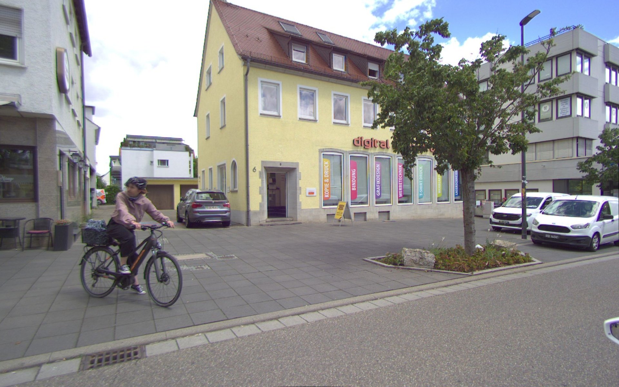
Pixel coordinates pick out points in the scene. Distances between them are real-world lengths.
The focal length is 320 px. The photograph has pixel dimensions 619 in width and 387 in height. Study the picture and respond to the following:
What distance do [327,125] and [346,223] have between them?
5.08 meters

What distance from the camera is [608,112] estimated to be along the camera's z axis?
3118 cm

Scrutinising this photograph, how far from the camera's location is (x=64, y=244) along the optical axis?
25.5ft

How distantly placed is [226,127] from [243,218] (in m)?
5.16

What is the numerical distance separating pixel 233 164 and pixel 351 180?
6424 mm

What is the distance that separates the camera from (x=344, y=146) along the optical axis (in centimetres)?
1728

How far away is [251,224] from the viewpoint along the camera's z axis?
1409 centimetres

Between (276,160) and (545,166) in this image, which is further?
(545,166)

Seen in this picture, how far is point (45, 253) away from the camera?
6.88m

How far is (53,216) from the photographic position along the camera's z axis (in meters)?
8.18

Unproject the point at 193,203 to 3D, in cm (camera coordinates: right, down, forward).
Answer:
(-497, 31, 1337)

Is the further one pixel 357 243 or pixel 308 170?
pixel 308 170

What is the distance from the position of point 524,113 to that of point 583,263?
3755mm

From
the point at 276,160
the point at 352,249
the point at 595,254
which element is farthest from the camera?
the point at 276,160

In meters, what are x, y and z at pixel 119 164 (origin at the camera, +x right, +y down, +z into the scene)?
(-29.18, -4.53, 48.12)

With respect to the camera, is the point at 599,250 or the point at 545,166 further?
the point at 545,166

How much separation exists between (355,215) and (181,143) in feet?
129

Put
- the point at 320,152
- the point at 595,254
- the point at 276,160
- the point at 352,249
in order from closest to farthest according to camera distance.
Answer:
the point at 352,249 → the point at 595,254 → the point at 276,160 → the point at 320,152

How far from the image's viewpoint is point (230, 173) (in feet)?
53.9

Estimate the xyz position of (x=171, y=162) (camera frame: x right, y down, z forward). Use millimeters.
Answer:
(-21123, -4825, 47824)

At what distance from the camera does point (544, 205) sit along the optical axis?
37.4ft

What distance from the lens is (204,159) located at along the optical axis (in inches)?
847

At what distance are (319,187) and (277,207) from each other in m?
3.07
